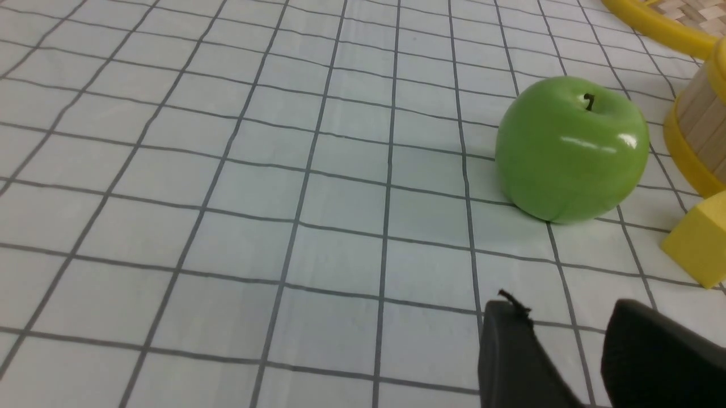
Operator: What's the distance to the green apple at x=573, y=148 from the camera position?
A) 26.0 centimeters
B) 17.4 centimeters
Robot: A
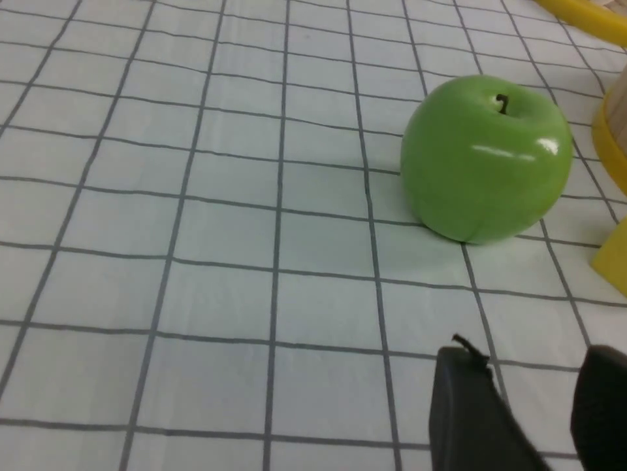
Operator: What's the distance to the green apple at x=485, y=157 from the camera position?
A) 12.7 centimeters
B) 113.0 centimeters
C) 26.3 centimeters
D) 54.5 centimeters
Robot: C
